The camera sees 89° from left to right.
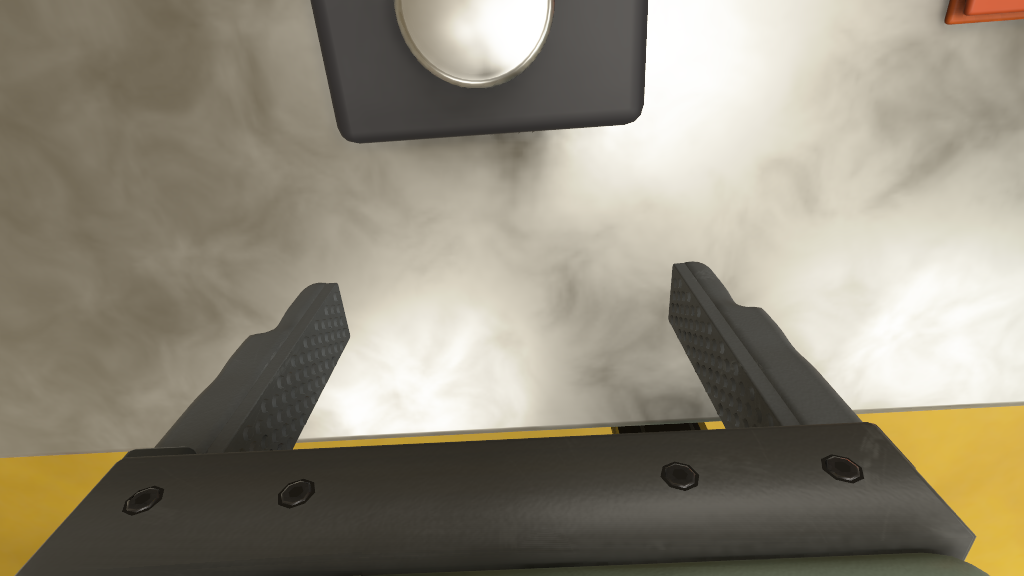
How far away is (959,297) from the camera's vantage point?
1.149 feet

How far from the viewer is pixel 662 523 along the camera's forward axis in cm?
6.2

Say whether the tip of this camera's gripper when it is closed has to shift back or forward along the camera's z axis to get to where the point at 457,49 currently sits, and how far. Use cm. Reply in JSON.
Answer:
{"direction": "forward", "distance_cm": 5.6}

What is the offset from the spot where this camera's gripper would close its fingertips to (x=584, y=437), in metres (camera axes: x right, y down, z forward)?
(0.012, 0.018, -0.088)

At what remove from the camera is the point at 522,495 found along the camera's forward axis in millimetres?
67

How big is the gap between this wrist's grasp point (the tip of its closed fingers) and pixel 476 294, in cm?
18.8

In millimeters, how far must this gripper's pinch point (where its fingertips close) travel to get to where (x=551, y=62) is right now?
145

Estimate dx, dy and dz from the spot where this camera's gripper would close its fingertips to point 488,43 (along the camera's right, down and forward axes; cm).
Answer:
(-0.8, -10.6, 5.5)

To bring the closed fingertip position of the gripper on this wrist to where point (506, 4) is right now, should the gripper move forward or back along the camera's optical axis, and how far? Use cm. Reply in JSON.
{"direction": "forward", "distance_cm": 4.8}

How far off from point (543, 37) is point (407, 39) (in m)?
0.056

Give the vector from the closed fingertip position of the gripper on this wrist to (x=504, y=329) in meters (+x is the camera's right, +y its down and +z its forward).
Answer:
(-0.003, 0.025, 0.199)

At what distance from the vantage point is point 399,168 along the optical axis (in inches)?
12.31

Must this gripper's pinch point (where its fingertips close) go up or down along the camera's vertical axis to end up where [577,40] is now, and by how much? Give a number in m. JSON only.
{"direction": "up", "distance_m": 0.121}

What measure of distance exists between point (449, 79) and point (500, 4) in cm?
3.6

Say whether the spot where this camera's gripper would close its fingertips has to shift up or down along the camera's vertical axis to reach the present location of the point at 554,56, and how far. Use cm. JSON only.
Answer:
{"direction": "up", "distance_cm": 11.5}

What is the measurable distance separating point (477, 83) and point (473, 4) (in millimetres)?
30

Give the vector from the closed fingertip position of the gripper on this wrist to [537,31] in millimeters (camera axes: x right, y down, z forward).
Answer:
(12, -110, 53)

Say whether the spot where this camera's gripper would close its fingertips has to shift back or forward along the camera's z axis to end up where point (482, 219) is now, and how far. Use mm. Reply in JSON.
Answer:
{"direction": "forward", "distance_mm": 163}

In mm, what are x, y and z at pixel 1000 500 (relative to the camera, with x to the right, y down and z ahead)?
(1405, 611, 1514)

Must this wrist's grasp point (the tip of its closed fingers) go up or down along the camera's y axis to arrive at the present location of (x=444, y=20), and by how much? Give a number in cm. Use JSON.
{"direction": "up", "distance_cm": 11.3}
